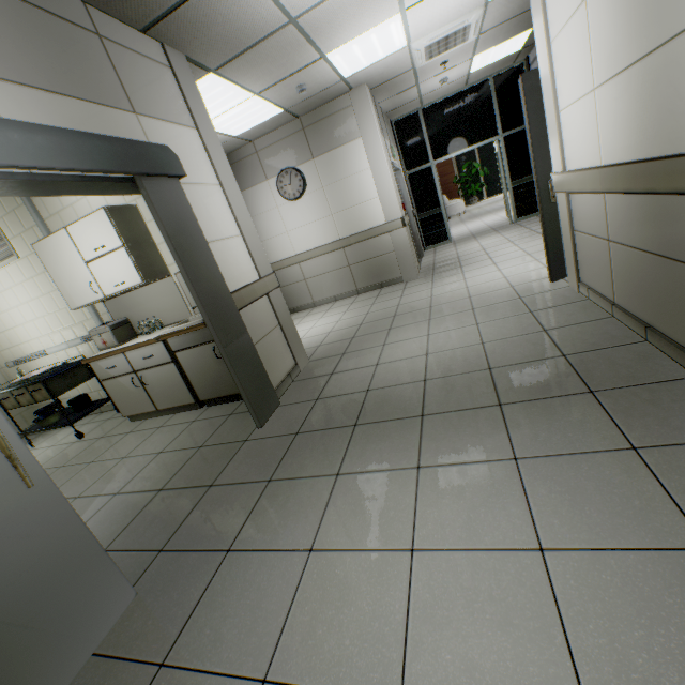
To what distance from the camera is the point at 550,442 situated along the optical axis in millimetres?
1771

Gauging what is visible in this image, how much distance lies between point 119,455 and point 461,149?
9.20 meters

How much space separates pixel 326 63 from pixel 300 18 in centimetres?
121

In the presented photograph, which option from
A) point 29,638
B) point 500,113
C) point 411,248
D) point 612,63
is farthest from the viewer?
point 500,113

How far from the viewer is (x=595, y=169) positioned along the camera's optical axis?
2.36 meters

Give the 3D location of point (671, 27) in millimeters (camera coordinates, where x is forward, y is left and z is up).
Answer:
(1478, -1420, 1360)

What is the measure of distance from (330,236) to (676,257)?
18.0ft

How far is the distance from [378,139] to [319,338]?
141 inches

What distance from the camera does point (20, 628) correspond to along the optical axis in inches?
52.8

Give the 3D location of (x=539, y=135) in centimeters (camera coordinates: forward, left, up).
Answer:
(334, -193, 202)

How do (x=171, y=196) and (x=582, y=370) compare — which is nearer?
(x=582, y=370)

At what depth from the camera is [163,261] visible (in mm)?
3906

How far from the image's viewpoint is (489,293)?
426 cm

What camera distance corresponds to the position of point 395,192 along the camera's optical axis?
608 centimetres

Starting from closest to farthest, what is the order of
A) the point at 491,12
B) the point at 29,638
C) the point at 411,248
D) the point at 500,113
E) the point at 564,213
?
the point at 29,638, the point at 564,213, the point at 491,12, the point at 411,248, the point at 500,113

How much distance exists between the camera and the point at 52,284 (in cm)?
450

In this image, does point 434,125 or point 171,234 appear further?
point 434,125

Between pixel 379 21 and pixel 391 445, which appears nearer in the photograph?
pixel 391 445

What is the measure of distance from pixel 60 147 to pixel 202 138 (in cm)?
163

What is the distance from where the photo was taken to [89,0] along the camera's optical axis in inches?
91.7

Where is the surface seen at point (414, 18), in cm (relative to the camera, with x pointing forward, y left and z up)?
(410, -87, 388)

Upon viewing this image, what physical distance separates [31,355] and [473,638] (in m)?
6.48

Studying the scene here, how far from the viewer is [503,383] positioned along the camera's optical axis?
2393 mm
